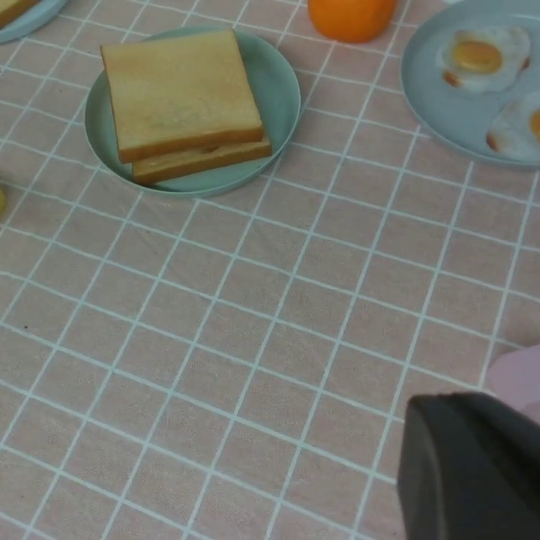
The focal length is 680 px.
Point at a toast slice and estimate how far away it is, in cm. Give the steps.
Location: (183, 100)
Edge pixels: (111, 105), (248, 82)
Span in pixels = √((248 - 111)² + (105 - 82)²) = 139 px
Physical span ≈ 11.2 cm
Depth = focal length · physical span / span in pixels = 680 · 11.2 / 139 = 54.8 cm
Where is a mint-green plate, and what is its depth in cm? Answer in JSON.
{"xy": [273, 79], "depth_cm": 60.2}
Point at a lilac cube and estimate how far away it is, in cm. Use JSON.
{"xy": [533, 383], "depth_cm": 42.2}
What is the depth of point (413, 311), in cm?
49.2
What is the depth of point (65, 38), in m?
0.669
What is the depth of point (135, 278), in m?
0.533
